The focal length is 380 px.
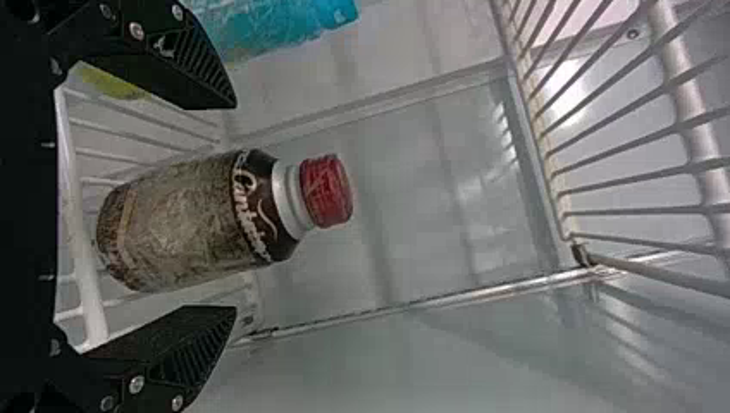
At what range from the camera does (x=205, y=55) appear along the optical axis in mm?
149

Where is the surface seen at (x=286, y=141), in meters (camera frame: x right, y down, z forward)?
(-0.082, -0.061, 0.362)

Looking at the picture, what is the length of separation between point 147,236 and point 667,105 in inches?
15.60

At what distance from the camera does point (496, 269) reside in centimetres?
32.4

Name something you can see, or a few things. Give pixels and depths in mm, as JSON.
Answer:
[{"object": "dark-labelled red-capped bottle", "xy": [202, 222], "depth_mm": 180}]

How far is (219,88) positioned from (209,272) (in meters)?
0.09

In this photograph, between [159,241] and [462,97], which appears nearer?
[159,241]

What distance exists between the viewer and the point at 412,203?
0.34m

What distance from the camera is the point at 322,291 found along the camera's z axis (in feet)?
1.14

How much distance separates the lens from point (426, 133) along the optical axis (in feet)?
1.12

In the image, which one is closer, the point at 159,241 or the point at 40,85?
the point at 40,85

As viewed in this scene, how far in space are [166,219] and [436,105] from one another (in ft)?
0.81

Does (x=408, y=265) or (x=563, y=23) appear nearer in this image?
(x=563, y=23)

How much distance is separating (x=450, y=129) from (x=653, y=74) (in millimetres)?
176

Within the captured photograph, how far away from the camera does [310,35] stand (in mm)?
206

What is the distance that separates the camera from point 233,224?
178 mm

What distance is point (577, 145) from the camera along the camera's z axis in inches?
12.51

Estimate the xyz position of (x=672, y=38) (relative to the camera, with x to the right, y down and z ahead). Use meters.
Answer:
(0.116, -0.064, 0.142)
